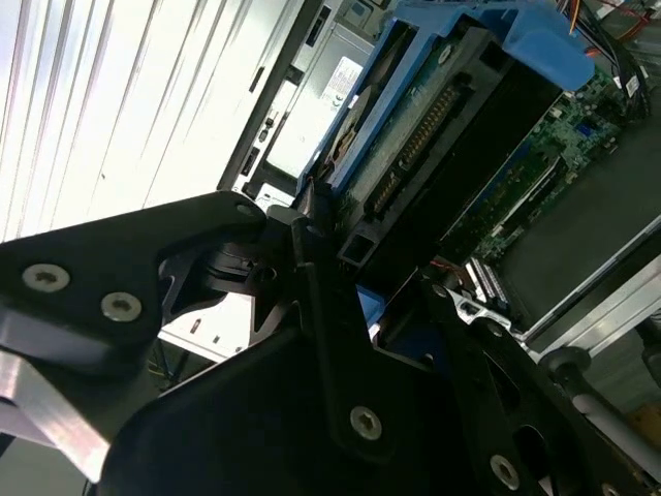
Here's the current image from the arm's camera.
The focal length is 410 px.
Checking: how far is pixel <419, 229> from my camera right now (inches)? Round it. Just the number.
5

Between pixel <477, 471> and pixel <213, 173>, which is further from where the shot was taken?
pixel <213, 173>

What depth does the camera see pixel <238, 246> at (inches)? Round it. Just the number.
4

Camera distance of pixel <595, 195> (inches)? Round it. Just the number.
17

Identify the one closer to the camera: pixel <153, 155> or pixel <368, 364>.
pixel <368, 364>

I'm wondering how far pixel <477, 471> is from pixel <153, 155>. (Unit: inches) Round it. Just the number.
21

Any idea how far pixel <213, 173> is from pixel <238, 246> (inches)? Round it. Just the number.
17

How long would a straight line from pixel <419, 229> to pixel <368, 364> be (inches)? Round it. Just the number.
2

